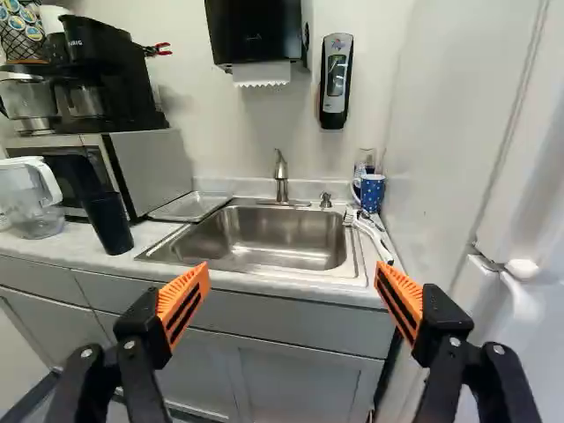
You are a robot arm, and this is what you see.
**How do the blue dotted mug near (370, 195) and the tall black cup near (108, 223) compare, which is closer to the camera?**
Between the tall black cup near (108, 223) and the blue dotted mug near (370, 195), the nearer to the camera turns out to be the tall black cup.

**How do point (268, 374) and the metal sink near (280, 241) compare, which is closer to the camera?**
Between the metal sink near (280, 241) and point (268, 374), the nearer to the camera turns out to be point (268, 374).

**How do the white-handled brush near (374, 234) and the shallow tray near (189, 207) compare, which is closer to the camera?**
Between the shallow tray near (189, 207) and the white-handled brush near (374, 234), the nearer to the camera turns out to be the white-handled brush.

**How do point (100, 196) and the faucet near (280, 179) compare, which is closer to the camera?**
Between the faucet near (280, 179) and point (100, 196), the nearer to the camera turns out to be point (100, 196).

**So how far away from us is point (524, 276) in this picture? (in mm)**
The distance between the lens and point (524, 276) is 215 mm.

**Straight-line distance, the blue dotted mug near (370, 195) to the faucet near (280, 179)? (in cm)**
A string stretched from the blue dotted mug near (370, 195) to the faucet near (280, 179) would measure 37.7 cm.

